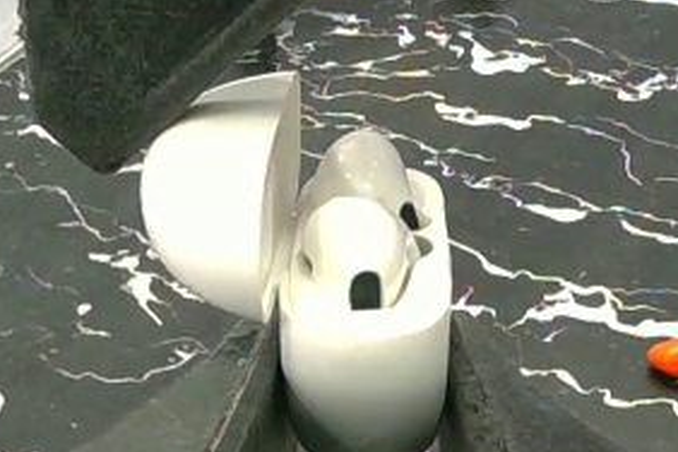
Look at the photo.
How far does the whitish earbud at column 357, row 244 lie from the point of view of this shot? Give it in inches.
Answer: 4.3 in or so.
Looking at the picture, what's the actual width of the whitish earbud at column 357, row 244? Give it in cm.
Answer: Roughly 1.5 cm.
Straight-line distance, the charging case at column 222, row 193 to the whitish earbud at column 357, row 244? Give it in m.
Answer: approx 0.016 m
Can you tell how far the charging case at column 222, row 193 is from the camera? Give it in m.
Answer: It's roughly 0.106 m from the lens.
